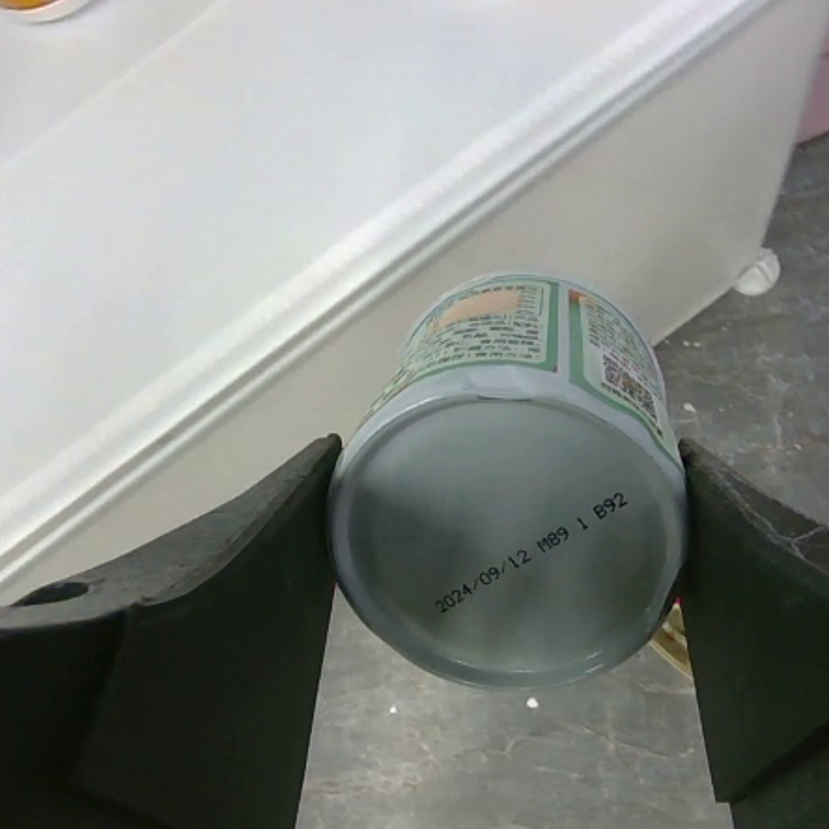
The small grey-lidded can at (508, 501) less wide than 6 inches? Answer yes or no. yes
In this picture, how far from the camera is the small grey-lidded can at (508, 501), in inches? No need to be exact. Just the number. 5
